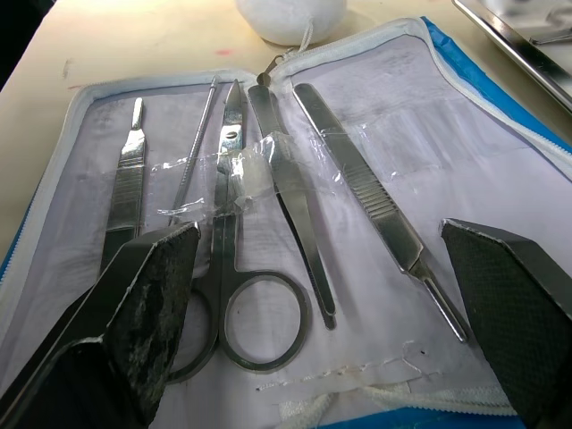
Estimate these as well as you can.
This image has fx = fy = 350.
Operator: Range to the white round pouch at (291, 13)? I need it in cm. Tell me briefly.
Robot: I'd say 15.6 centimeters.
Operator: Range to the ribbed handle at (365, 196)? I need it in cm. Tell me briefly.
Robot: I'd say 10.6 centimeters.
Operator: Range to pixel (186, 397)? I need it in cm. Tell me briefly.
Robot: I'd say 7.7 centimeters.
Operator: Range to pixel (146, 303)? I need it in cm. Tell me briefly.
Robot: I'd say 6.5 centimeters.
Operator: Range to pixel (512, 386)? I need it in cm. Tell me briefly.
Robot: I'd say 7.0 centimeters.
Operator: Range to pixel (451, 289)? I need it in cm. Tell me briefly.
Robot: I'd say 8.8 centimeters.
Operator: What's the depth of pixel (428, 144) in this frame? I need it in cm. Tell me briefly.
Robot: Looks like 11.7 centimeters.
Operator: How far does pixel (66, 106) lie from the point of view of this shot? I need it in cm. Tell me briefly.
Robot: Its depth is about 15.2 centimeters.
